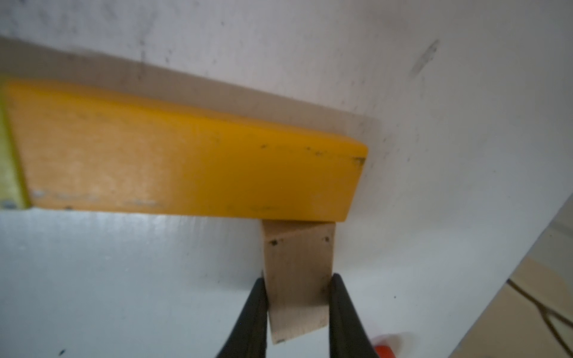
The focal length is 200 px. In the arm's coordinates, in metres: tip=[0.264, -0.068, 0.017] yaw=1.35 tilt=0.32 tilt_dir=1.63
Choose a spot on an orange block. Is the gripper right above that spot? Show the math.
Orange block: at (185, 149)
Spot straight below the gripper: (291, 290)
Offset right in the picture ≈ -0.034 m
Offset up in the picture ≈ 0.068 m
Picture right, in the arm's axes = (cos(yaw), sin(yaw)) = (cos(1.35), sin(1.35)) = (0.219, 0.976)
Picture up, in the arm's axes = (-sin(yaw), cos(yaw)) = (-0.976, 0.219)
Move = offset right × picture right + offset up × picture up = -0.034 × (0.219, 0.976) + 0.068 × (-0.976, 0.219) = (-0.074, -0.018) m
Target = tip + move = (0.264, -0.068) + (-0.074, -0.018) = (0.190, -0.086) m
Length of the move = √((-0.074)² + (-0.018)²) = 0.076 m
Lined up (within 0.02 m)? 0.076 ≥ 0.02, so no
